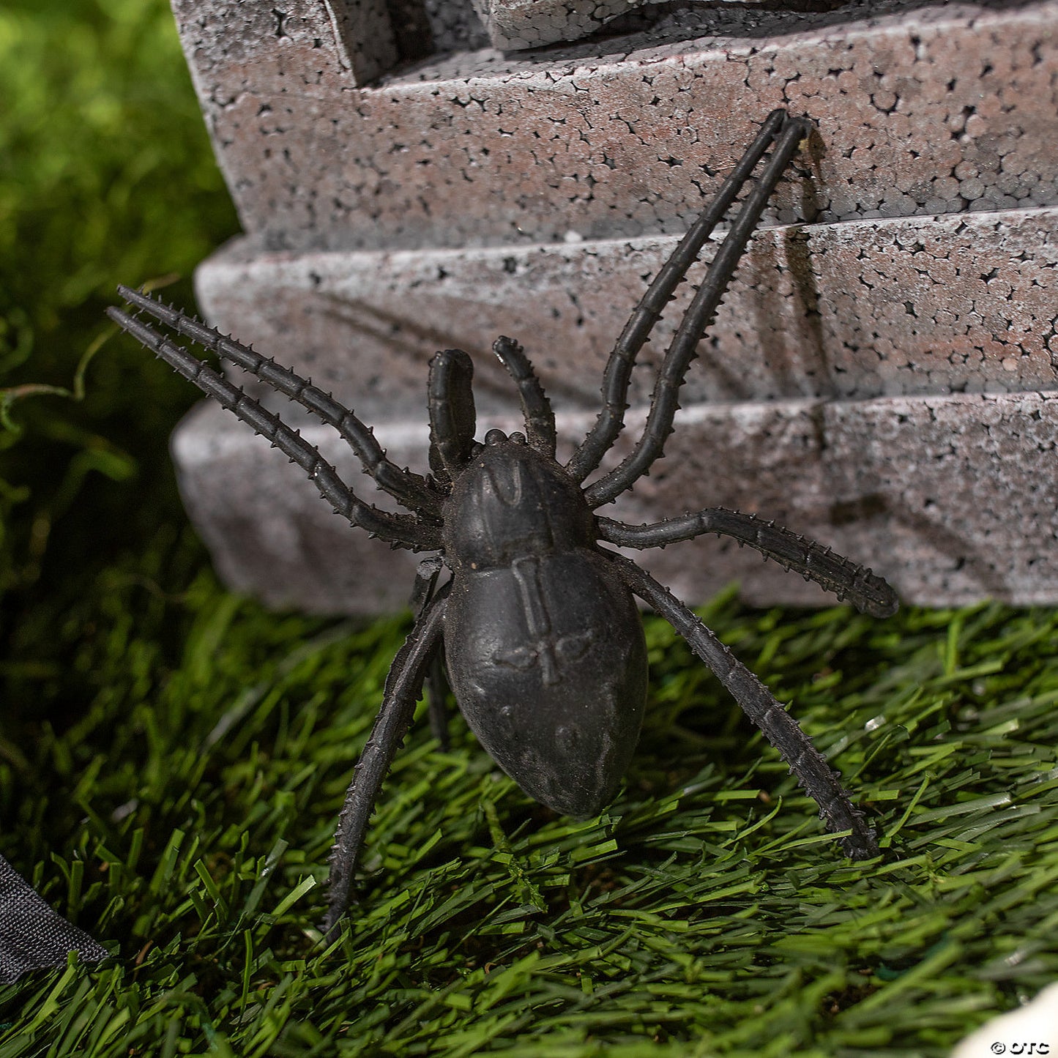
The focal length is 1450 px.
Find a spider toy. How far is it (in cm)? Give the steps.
Position in the image: (546, 548)
Endpoints: (451, 351), (851, 853)
Apparent size = √((851 − 451)² + (853 − 351)²) = 642 px
Actual size ≈ 9.0 cm
Distance = focal length × actual size ÷ apparent size = 1450 × 9.0 ÷ 642 = 20.3 cm
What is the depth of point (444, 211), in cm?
23.3
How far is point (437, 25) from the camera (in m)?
0.230
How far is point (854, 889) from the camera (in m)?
0.197
